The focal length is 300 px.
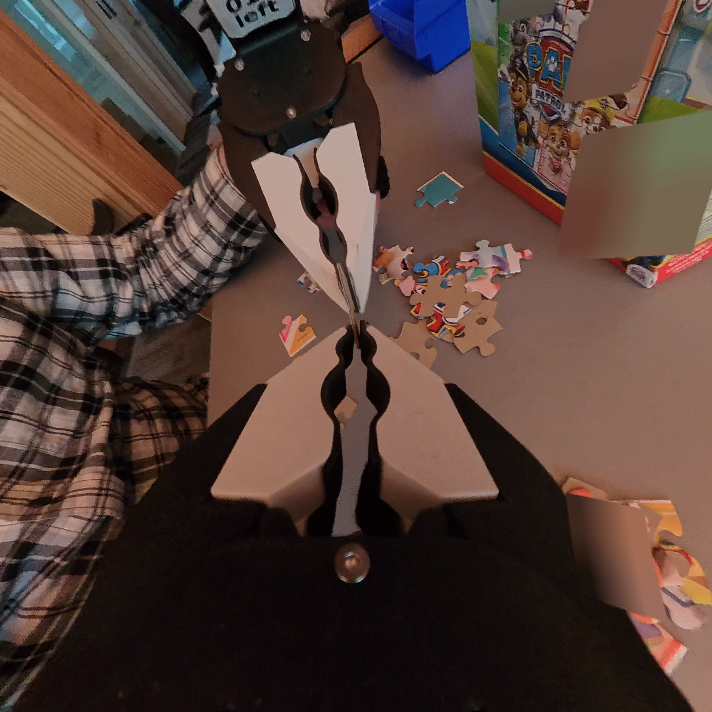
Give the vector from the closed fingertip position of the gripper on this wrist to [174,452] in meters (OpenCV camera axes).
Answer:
(-0.206, 0.124, 0.185)

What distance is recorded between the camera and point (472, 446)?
0.075 meters

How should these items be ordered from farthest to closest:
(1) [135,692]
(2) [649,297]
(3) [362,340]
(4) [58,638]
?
(4) [58,638], (2) [649,297], (3) [362,340], (1) [135,692]

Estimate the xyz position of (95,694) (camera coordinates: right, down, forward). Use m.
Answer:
(-0.032, 0.042, 0.037)

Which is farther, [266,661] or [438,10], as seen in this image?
[438,10]

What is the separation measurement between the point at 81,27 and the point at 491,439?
5.424 metres

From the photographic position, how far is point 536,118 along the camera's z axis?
7.54 inches

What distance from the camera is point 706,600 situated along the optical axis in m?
0.129

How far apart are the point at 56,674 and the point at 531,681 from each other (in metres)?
0.064

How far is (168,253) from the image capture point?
356 mm

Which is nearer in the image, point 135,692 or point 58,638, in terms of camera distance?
point 135,692

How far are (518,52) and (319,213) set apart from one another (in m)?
0.151

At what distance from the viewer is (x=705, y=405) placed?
0.155m

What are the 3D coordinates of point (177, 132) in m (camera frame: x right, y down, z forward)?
(-2.293, -2.870, 3.837)

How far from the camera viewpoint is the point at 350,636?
0.042 m

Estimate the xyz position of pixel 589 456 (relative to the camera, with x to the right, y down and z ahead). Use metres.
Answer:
(0.130, 0.056, 0.167)

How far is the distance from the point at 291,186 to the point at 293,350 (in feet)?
0.538

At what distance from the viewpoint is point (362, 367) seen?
0.258 metres

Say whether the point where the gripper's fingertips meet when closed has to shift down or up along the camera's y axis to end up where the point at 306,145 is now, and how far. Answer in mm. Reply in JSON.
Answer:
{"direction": "up", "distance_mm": 114}

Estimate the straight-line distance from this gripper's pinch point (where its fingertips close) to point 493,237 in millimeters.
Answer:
178

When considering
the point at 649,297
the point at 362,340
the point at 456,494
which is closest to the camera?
the point at 456,494

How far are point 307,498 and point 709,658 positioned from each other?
0.190 meters

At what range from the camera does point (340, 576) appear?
48mm

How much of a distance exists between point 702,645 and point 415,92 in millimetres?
560

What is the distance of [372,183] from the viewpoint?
0.535ft

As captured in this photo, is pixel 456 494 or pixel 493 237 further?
pixel 493 237

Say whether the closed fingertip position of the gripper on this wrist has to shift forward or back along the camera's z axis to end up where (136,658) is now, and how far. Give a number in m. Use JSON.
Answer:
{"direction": "back", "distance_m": 0.113}
